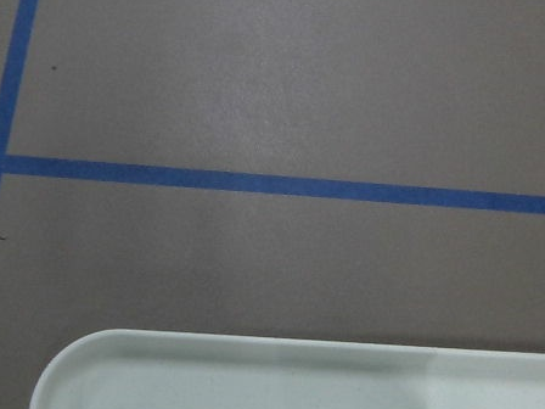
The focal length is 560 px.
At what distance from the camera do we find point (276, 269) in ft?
0.889

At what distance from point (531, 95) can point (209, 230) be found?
0.198 metres

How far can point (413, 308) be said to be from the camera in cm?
27.3

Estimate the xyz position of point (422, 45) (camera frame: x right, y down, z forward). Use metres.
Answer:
(0.085, -0.090, 0.330)

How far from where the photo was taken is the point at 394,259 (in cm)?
28.1

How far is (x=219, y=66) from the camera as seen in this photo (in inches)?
12.10

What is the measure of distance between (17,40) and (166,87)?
84 millimetres

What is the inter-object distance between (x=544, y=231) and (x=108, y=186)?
0.223 m

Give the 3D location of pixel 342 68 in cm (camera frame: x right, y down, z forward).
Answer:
(3.8, -7.5, 31.7)

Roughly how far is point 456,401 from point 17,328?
202 mm

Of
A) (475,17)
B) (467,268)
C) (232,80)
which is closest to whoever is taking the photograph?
(467,268)

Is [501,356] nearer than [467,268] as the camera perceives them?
Yes

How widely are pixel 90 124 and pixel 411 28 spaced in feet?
0.622

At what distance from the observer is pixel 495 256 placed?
0.948 ft

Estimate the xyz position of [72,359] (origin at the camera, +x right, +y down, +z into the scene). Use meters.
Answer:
(-0.086, 0.067, 0.234)

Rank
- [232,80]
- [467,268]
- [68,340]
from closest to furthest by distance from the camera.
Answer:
[68,340]
[467,268]
[232,80]

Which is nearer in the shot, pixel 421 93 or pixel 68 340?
pixel 68 340

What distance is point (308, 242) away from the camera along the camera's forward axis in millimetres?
278

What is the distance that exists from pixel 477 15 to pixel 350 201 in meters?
0.146

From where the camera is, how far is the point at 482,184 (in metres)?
0.303

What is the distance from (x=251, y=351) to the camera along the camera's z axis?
0.251m

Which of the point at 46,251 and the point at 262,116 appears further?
the point at 262,116

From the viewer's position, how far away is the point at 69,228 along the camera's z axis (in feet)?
0.866
